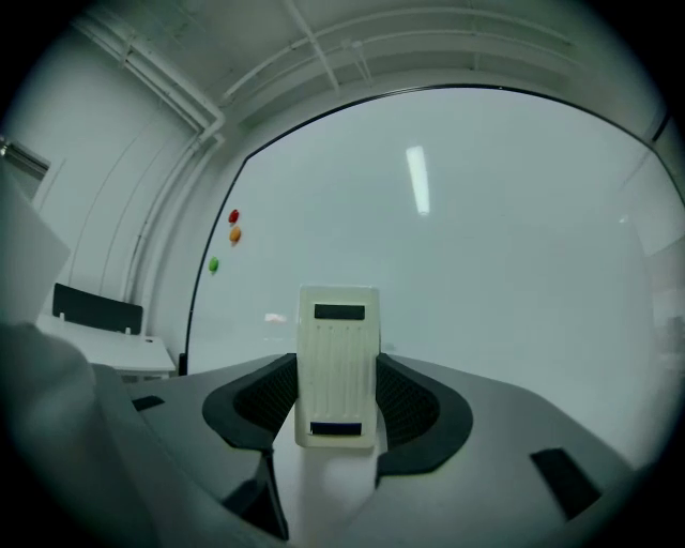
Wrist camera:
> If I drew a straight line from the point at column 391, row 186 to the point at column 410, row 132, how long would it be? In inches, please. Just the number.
3.9
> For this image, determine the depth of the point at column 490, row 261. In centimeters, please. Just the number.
9.0
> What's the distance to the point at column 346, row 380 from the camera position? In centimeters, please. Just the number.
8.6
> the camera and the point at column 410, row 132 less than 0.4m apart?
Yes.
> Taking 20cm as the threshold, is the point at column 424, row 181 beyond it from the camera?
No.
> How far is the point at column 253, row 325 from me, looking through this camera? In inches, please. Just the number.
7.0
